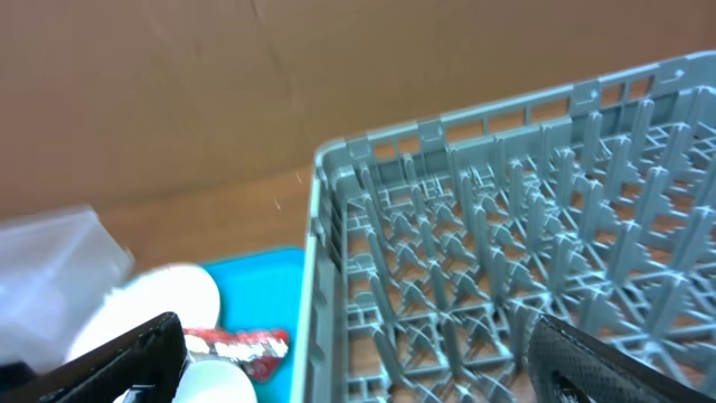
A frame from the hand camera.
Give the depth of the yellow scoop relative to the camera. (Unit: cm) There isn't a yellow scoop in this view.
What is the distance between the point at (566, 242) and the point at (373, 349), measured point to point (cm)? About 20 cm, straight-line.
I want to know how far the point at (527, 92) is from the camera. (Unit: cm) 57 cm from the camera.
